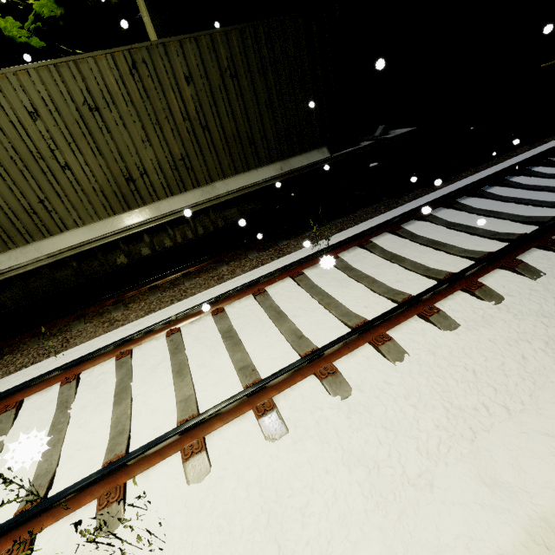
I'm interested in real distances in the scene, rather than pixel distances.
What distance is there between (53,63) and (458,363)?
6.85 metres

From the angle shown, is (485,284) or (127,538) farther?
(485,284)

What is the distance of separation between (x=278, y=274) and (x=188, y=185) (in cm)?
268

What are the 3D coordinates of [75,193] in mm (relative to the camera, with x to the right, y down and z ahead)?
(-3602, -1495, 4957)

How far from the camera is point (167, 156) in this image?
530 centimetres

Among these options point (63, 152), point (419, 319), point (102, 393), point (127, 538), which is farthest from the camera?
point (63, 152)

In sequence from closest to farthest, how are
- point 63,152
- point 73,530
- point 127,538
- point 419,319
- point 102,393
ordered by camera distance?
point 127,538
point 73,530
point 419,319
point 102,393
point 63,152

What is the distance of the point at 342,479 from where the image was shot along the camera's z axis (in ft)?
7.45

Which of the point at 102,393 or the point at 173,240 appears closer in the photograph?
the point at 102,393

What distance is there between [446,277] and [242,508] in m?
3.61

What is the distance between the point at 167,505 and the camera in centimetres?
234

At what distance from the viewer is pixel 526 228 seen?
15.2 ft

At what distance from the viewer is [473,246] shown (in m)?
4.55

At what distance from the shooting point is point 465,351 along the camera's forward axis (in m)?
2.96

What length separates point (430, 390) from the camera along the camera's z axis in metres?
2.70

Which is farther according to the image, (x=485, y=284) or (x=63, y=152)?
(x=63, y=152)

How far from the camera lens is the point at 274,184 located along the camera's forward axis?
6266mm

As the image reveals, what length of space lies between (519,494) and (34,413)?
5285 millimetres

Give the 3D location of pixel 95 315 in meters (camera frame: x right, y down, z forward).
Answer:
(-3.79, 0.79, 5.79)

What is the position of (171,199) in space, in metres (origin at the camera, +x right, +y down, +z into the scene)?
(-2.12, -1.57, 5.54)

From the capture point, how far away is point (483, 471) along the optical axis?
2152mm

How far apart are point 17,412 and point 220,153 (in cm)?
532

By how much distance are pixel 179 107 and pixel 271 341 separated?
4530 millimetres
